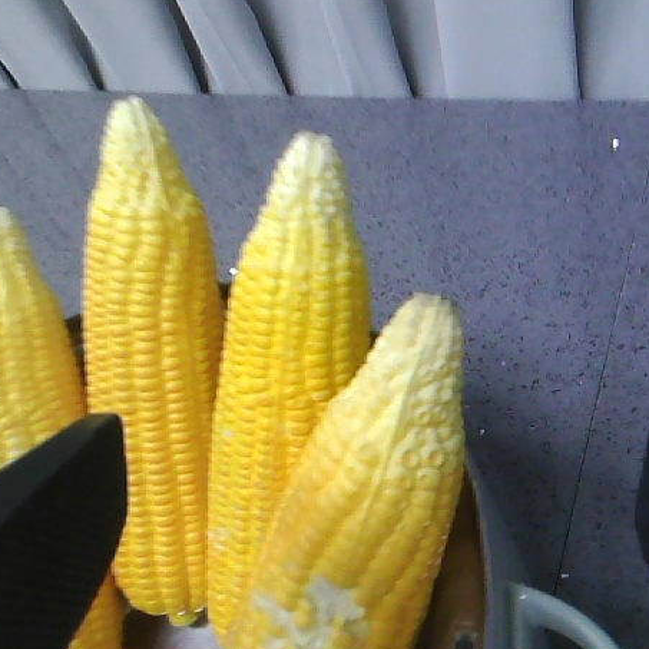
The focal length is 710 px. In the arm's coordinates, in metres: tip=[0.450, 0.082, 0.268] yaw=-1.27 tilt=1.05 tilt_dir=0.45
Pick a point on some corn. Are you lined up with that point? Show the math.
Corn: pixel (351, 553)
Where the gripper would land if lowered straight down: (465, 599)
Offset right in the picture ~ -0.023 m
Offset up in the picture ~ 0.006 m
Picture right, in the arm's axes = (cos(yaw), sin(yaw)) = (cos(-1.27), sin(-1.27)) = (0.296, -0.955)
Picture up, in the arm's axes = (-sin(yaw), cos(yaw)) = (0.955, 0.296)
Move = offset right * picture right + offset up * picture up = -0.023 * (0.296, -0.955) + 0.006 * (0.955, 0.296) = (-0.001, 0.024) m
Target = tip + move = (0.450, 0.082) + (-0.001, 0.024) = (0.449, 0.106) m
Distance to move = sqrt((-0.001)**2 + 0.024**2) = 0.024 m
Lined up (within 0.02 m)? 0.024 >= 0.02, so no
